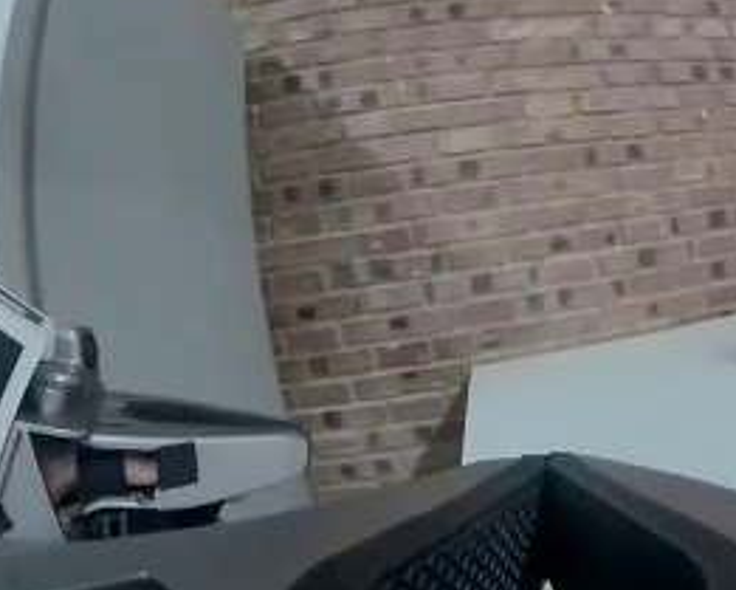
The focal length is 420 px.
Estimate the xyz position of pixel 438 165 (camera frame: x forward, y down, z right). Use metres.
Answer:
(0.838, -0.259, 0.130)

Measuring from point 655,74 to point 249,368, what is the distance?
1.002 meters

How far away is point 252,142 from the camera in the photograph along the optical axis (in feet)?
3.043

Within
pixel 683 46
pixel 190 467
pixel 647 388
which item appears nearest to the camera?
pixel 190 467

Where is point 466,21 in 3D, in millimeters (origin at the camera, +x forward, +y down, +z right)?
(787, -575, 165)

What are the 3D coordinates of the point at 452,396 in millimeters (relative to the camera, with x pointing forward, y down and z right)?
(890, 214, 166)

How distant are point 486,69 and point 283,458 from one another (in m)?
0.824

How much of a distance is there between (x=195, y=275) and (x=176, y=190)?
0.122 m

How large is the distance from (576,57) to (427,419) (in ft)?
2.747

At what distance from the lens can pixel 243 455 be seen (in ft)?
0.723

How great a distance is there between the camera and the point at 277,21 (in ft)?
2.914

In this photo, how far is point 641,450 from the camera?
39.5cm

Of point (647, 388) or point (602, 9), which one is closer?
point (647, 388)

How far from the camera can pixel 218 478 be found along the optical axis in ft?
0.699

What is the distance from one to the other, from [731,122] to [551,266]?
1.820 feet

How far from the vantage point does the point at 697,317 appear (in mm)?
735

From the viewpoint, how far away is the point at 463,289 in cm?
85.6

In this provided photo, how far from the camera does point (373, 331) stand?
0.912m

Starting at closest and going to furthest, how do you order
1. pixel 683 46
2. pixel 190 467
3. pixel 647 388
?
pixel 190 467 < pixel 647 388 < pixel 683 46

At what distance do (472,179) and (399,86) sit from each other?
249 mm

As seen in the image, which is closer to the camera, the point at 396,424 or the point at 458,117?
the point at 458,117

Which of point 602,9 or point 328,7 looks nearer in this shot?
point 602,9

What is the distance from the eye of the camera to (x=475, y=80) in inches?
31.46
